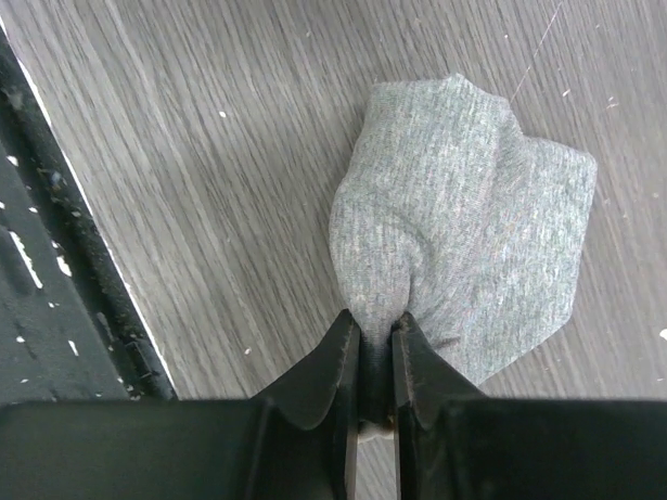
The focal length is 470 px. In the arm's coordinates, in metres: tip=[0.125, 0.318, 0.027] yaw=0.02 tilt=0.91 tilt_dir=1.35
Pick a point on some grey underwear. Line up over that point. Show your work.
Grey underwear: pixel (472, 228)
Where the gripper would land: (362, 318)
Error right in the picture ≈ 0.032 m
Error up in the picture ≈ 0.030 m
Picture right, in the arm's axes = (cos(yaw), sin(yaw)) = (cos(0.02), sin(0.02)) = (1.000, 0.020)
Picture up, in the arm's axes = (-sin(yaw), cos(yaw)) = (-0.020, 1.000)
Move = error right * picture right + error up * picture up = 0.032 * (1.000, 0.020) + 0.030 * (-0.020, 1.000) = (0.031, 0.031) m
Goal = tip + move = (0.125, 0.318) + (0.031, 0.031) = (0.156, 0.349) m
Distance to move = sqrt(0.031^2 + 0.031^2) = 0.044 m
Lined up before moving (within 0.02 m)? 0.044 >= 0.02, so no
